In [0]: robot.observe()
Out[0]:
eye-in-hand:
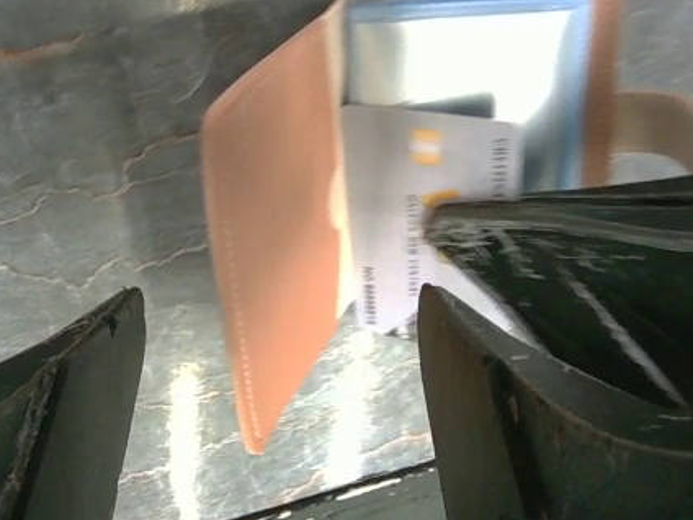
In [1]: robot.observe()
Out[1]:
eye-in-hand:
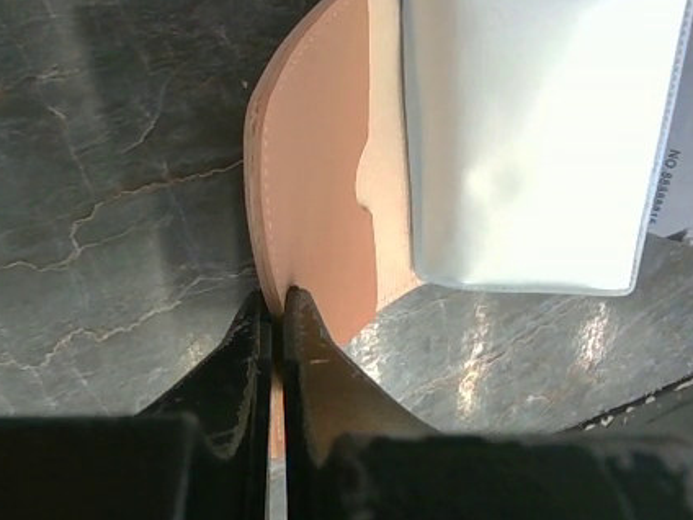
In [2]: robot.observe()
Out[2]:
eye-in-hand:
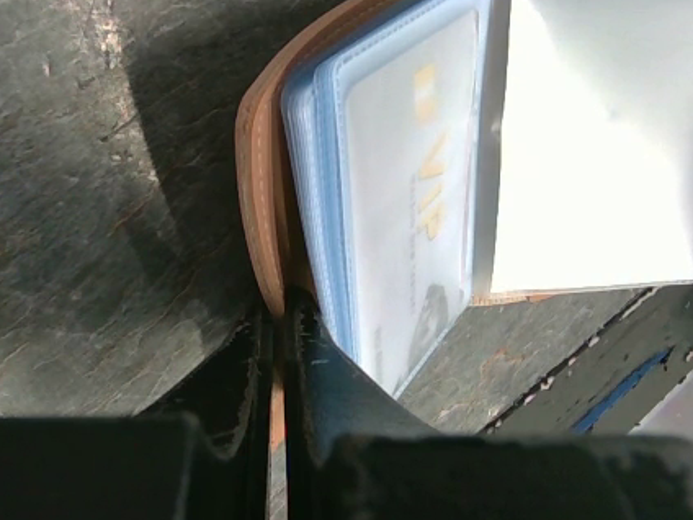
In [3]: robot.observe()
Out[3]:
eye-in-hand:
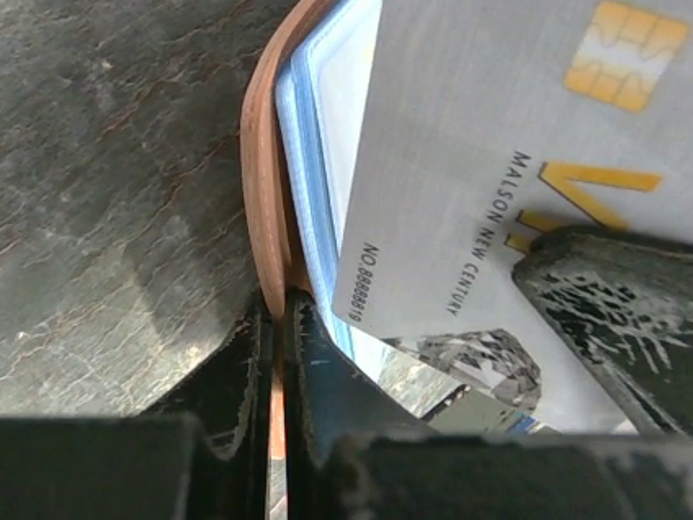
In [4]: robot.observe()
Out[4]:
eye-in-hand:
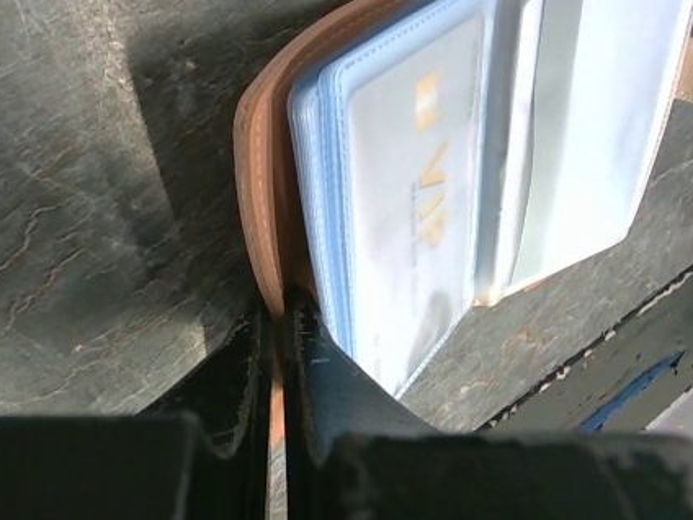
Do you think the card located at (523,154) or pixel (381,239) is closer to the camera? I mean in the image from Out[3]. card located at (523,154)
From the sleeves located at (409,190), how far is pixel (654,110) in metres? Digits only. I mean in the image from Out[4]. 0.093
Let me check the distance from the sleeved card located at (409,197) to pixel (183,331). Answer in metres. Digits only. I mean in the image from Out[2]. 0.058
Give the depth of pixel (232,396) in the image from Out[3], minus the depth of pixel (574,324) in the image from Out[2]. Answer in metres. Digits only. -0.192
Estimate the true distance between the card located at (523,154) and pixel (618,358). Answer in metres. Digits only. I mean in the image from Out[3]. 0.031
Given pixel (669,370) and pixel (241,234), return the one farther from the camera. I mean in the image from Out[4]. pixel (669,370)
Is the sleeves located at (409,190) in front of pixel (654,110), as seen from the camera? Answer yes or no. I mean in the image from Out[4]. yes
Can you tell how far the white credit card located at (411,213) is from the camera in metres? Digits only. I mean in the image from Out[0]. 0.201
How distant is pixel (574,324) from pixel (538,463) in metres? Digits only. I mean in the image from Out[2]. 0.258
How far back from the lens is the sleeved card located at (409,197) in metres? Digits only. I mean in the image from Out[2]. 0.143
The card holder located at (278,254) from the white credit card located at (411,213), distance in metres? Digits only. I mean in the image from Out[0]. 0.056
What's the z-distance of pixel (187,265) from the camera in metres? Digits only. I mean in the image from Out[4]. 0.133
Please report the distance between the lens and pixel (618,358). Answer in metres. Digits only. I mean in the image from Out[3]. 0.091
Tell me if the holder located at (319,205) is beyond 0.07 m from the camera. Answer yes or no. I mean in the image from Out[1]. yes
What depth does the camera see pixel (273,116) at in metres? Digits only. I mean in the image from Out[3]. 0.115
